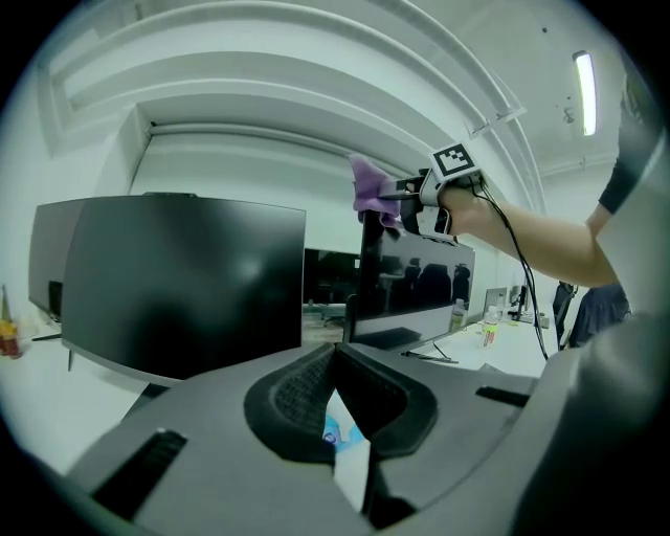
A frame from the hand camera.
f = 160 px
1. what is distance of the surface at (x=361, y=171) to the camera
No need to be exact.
28cm
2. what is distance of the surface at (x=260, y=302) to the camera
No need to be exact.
24cm
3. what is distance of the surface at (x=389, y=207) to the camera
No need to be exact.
30cm
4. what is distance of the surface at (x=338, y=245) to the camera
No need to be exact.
80cm
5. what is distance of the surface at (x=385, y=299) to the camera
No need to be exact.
38cm
